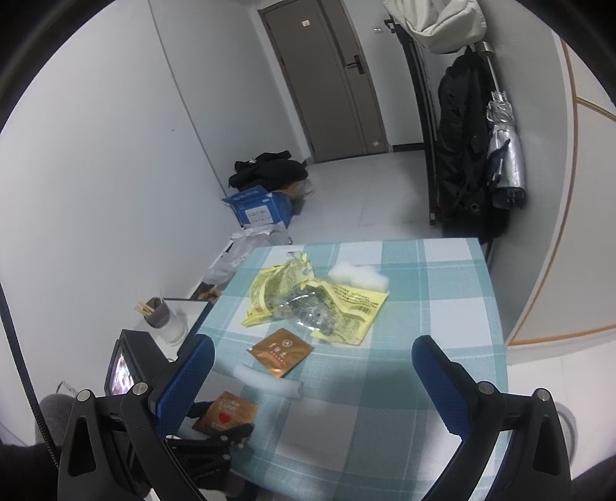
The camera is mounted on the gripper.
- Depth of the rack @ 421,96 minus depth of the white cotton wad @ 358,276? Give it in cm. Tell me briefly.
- About 33.7 centimetres.
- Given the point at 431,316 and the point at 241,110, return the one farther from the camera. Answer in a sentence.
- That would be the point at 241,110.
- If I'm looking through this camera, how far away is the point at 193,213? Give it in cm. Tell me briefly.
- 110.8 centimetres.
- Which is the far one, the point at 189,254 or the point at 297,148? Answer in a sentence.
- The point at 297,148 is the more distant one.
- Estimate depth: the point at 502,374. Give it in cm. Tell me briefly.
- Somewhere near 17.0 centimetres.
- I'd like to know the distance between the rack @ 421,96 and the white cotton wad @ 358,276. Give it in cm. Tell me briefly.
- Close to 81.7 centimetres.
